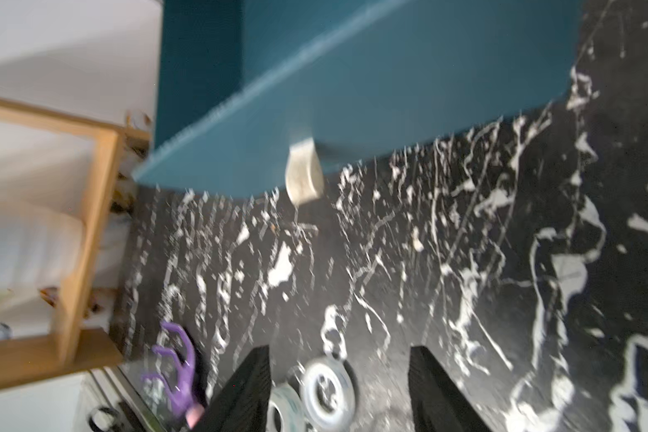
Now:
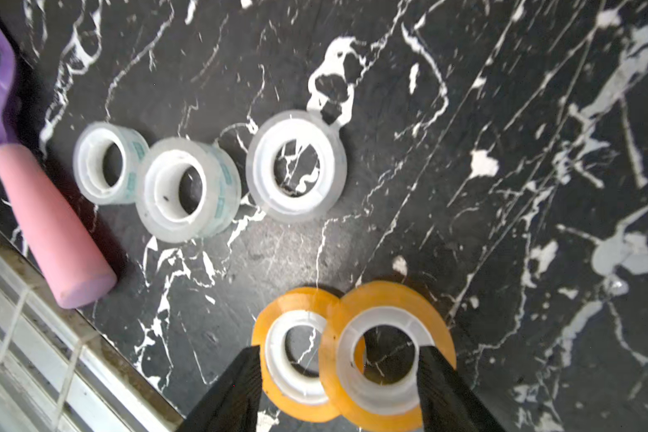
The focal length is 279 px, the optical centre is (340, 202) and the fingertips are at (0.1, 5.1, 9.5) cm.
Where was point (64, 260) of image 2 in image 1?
out of view
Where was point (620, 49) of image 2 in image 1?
[459, 284]
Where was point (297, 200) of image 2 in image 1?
[332, 416]
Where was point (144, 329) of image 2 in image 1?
out of view
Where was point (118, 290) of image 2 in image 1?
out of view
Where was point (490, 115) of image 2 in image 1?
[411, 337]
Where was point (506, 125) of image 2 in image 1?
[422, 342]
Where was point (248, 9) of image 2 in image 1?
[287, 301]
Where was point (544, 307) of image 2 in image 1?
out of view
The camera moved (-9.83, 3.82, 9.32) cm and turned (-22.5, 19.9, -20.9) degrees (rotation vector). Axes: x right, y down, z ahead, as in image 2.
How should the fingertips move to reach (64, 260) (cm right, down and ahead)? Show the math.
Same point in image 1: out of view, so can't triangulate
Depth by eye ~ 14.4 cm
Right of the camera ~ -14.3 cm
Down from the camera ~ 2.8 cm
Offset = (right, down, depth) - fingertips = (-14.3, 2.8, 14.4) - (0.1, 5.1, 9.5) = (-14.4, -2.3, 4.9) cm
Between the fingers? no
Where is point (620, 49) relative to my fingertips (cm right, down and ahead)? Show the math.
Same point in image 1: (459, 284)
Lens distortion: small
Corrected for the turn = (459, 284) rotated by (22.5, -19.9, 20.9) degrees = (340, 188)
Parallax in x = 340 - 620 = -280 px
Pixels from centre = 340 - 340 = 0 px
Depth = (focal length * move right - pixels from centre * move ahead) / parallax = (279 * (-9.83) - 0 * 9.32) / (-280) = (-2742.57 - 0) / (-280) = -2742.57 / (-280) = 9.8 cm
Right of the camera ~ 9.9 cm
Down from the camera ~ -5.0 cm
Offset = (right, down, depth) - fingertips = (9.9, -5.0, 9.8) - (0.1, 5.1, 9.5) = (9.8, -10.1, 0.3) cm
Between the fingers? no
